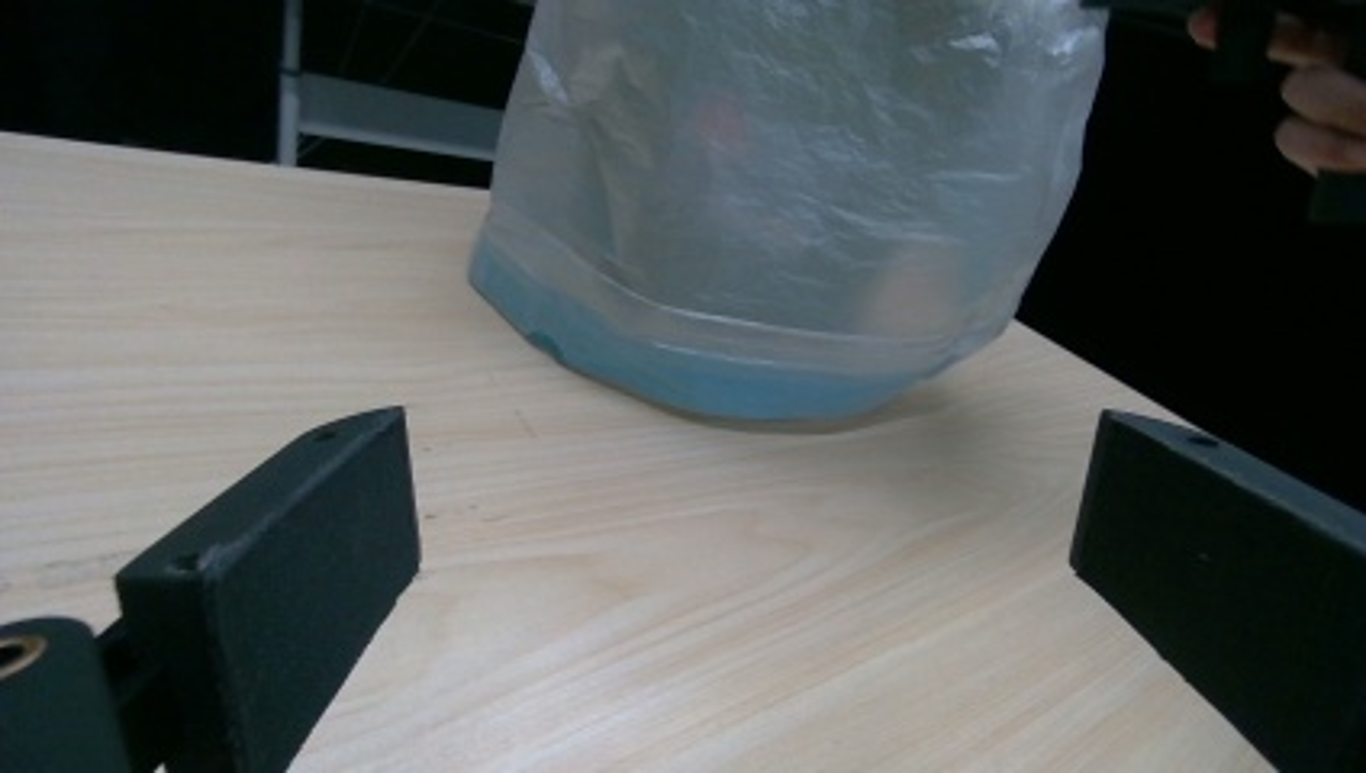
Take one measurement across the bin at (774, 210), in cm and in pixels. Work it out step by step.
True span: about 27.3 cm
Edges: (488, 210), (1064, 210)
Apparent span = 1064 - 488 = 576 px
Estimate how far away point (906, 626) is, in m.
0.246
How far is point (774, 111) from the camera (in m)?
0.266
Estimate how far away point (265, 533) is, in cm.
6.1
